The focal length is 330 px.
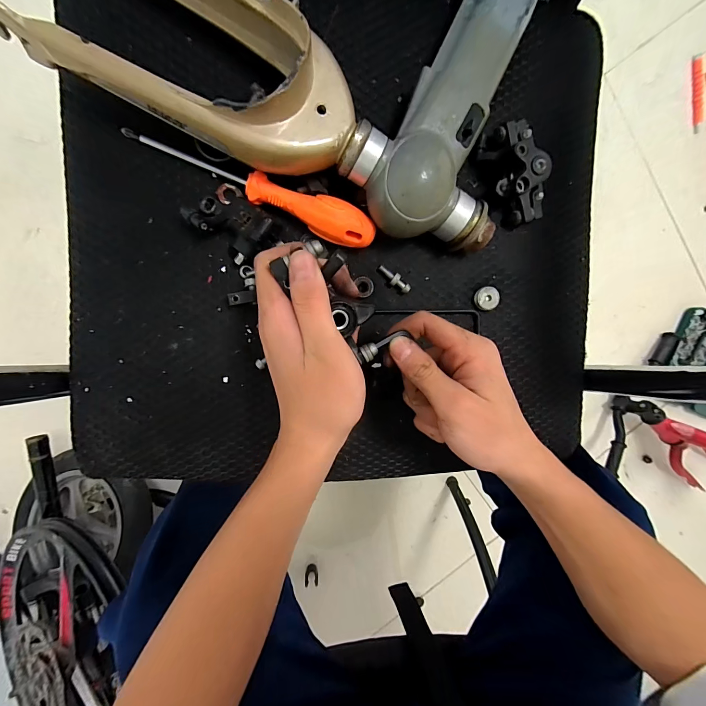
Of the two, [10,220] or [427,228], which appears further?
[10,220]

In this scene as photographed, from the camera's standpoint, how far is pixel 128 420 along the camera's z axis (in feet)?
0.881

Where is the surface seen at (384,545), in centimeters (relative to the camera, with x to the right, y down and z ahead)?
(8.1, 48.6, 83.2)

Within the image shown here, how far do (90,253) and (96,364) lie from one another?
88 millimetres

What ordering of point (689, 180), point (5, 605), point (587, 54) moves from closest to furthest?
point (587, 54) < point (5, 605) < point (689, 180)

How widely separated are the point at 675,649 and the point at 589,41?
50.0 centimetres

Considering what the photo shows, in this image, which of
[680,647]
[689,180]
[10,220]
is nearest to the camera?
[680,647]

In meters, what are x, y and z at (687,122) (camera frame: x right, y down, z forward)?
(0.808, -0.555, 0.793)

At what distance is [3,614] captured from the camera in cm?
58.9

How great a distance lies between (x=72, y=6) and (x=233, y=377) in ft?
0.986

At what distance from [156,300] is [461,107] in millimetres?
283

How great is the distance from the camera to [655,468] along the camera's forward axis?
90.4cm

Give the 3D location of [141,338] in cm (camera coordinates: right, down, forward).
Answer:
(-17.2, -1.2, 26.7)

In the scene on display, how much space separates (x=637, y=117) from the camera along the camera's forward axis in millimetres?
749

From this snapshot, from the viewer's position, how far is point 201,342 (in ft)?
0.897

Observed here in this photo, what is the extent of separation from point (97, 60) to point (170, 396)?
0.750 ft

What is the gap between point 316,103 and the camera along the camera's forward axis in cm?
22.5

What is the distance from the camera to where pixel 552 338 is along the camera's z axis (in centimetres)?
31.4

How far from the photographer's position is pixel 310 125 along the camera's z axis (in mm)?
225

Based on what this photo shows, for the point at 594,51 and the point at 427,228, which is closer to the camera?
the point at 427,228

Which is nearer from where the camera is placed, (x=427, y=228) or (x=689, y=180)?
(x=427, y=228)

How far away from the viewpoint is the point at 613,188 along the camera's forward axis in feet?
2.483

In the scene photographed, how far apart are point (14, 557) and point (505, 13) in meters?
0.992
